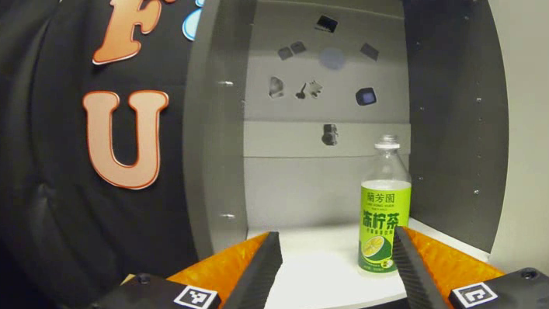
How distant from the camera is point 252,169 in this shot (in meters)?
0.483

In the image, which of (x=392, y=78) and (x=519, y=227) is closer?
(x=519, y=227)

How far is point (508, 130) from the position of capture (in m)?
0.211

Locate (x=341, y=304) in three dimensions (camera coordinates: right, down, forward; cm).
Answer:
(5.9, 19.8, 22.7)

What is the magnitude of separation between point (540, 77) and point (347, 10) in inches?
17.05

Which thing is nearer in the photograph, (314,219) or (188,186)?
(188,186)

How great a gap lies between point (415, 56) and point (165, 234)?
2.706 ft

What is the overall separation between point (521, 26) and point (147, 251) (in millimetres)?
1024

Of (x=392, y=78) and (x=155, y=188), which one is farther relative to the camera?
(x=155, y=188)

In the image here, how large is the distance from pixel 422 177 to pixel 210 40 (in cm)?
45.6

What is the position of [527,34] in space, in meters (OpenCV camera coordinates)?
(0.293, -0.154, 0.140)

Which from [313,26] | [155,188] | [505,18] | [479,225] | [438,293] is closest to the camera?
[438,293]

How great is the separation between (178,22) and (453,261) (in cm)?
77.8

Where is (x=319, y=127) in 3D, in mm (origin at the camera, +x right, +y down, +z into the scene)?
(85, -58, 464)

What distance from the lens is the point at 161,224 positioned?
635mm

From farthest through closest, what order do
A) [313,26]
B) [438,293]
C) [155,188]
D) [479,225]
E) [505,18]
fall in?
[155,188] > [313,26] > [479,225] > [505,18] > [438,293]

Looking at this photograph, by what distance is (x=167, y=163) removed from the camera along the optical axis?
60.5 cm

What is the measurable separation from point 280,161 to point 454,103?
340 millimetres

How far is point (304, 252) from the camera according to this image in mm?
378

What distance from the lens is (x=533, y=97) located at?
0.518 ft

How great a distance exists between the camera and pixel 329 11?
44.4 centimetres

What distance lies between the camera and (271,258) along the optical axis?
0.136m

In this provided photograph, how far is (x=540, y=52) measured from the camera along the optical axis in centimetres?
13.0
